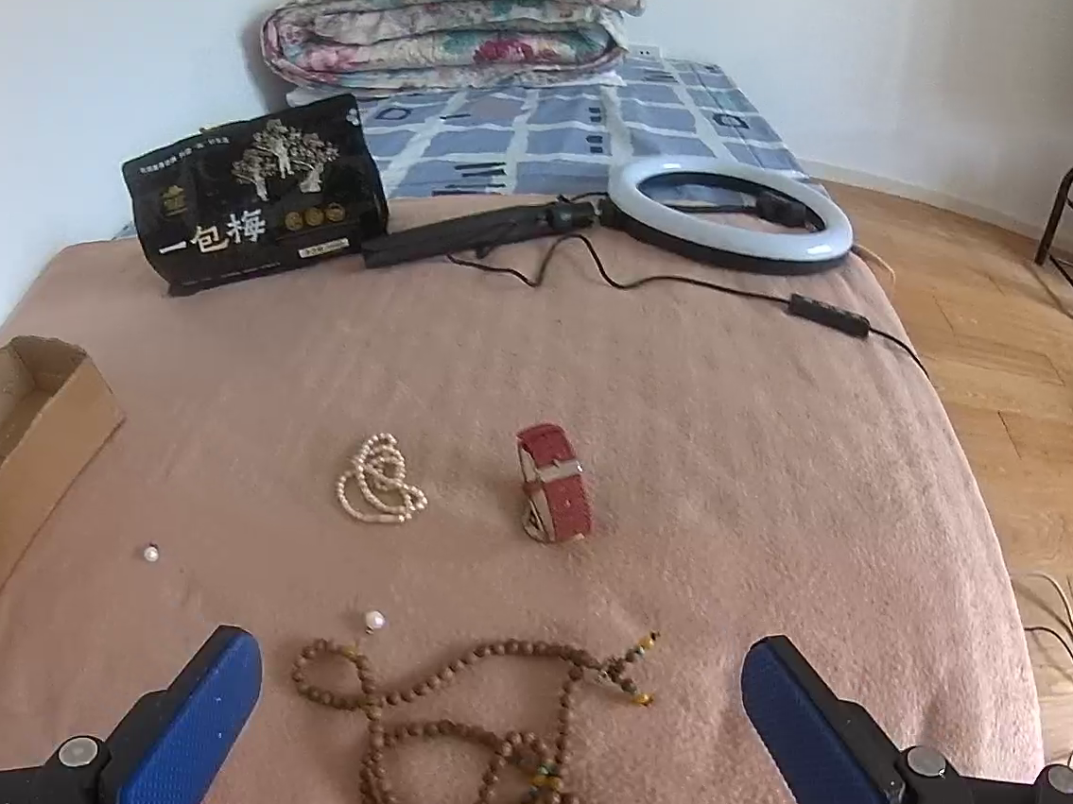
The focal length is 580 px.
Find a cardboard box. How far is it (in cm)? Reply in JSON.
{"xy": [21, 451], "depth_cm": 28.7}
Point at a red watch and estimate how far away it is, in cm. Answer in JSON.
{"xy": [557, 515], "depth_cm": 25.4}
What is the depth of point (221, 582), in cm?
28.4
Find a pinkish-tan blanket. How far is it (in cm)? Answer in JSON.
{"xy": [777, 472], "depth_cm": 30.3}
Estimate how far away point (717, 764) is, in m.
0.21
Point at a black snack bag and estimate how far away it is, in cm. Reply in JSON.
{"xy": [279, 191], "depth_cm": 45.1}
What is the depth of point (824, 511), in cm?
28.3
